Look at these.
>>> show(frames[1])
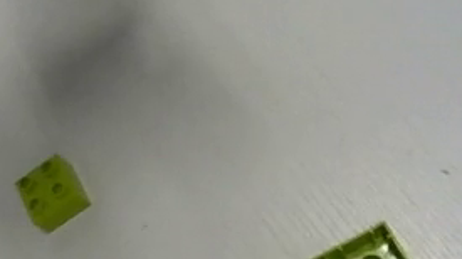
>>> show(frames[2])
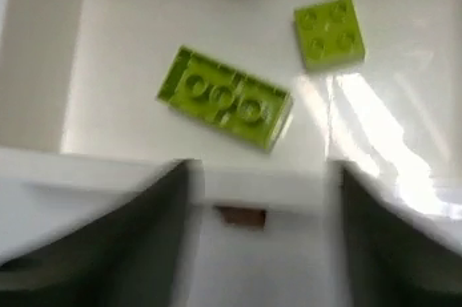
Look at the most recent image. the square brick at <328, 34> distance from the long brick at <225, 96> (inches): 2.5
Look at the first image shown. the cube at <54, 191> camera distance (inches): 14.9
